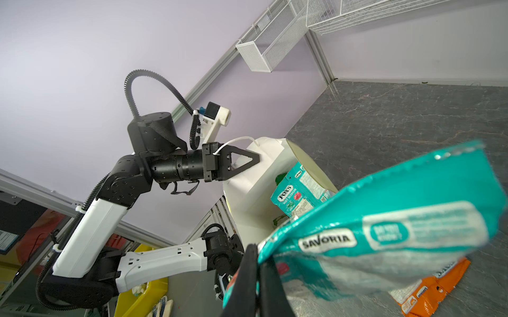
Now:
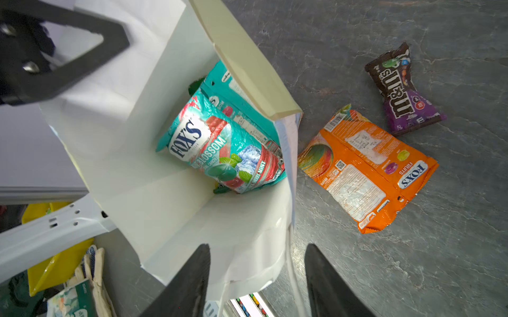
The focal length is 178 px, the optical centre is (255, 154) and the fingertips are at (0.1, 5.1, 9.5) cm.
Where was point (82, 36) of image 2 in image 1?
[244, 158]
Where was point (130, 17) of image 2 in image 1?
[262, 152]
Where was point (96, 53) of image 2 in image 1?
[248, 164]
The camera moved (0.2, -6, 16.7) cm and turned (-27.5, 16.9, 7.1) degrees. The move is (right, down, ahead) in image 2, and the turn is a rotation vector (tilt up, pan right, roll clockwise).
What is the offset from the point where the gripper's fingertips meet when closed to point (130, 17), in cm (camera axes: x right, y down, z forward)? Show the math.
Same point in image 1: (262, 152)
Lens distortion: small
With the camera's turn undone = (262, 152) rotated by (27.5, -16.9, -7.1) degrees = (198, 59)
Disparity in x = 198 - 130 = 68 px
Pixels from centre = 198 - 255 = -57 px
Depth = (focal length · move right - pixels from centre · move ahead) / disparity = (178 · 0.2 - (-57) · 16.7) / 68 = (35.6 - (-951.9)) / 68 = 987.5 / 68 = 14.5 cm
Right of the camera ≈ -10.2 cm
Down from the camera ≈ -10.4 cm
Offset = (right, down, depth) - fingertips = (-10.2, -10.4, 14.5) - (0.1, 5.1, 9.5) = (-10.3, -15.5, 5.0) cm
Would the fingertips close on that exact spot? no
